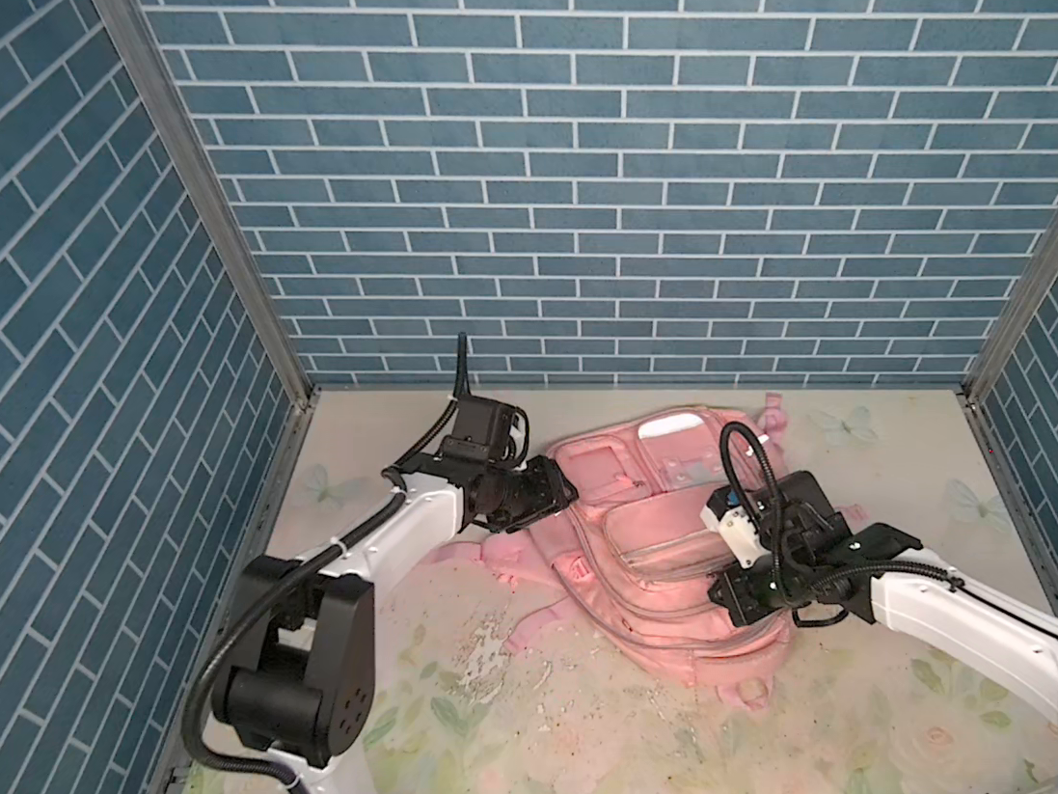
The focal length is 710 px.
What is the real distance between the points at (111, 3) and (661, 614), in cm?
92.8
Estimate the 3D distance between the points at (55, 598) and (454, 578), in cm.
44.5
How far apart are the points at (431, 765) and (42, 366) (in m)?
0.589
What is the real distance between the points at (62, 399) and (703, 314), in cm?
84.4
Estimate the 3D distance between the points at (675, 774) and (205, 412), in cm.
78.6
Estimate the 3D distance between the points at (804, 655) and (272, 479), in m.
0.878
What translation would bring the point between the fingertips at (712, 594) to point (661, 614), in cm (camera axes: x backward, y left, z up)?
-0.3, 6.2, -2.4
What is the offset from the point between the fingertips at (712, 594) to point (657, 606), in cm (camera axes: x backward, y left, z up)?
-0.6, 6.7, -1.5
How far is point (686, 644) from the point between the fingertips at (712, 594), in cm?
6.9
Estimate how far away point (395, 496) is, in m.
0.609
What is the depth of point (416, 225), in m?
1.027
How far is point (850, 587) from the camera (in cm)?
62.4
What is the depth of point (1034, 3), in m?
0.813
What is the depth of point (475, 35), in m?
0.831
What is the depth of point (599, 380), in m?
1.272
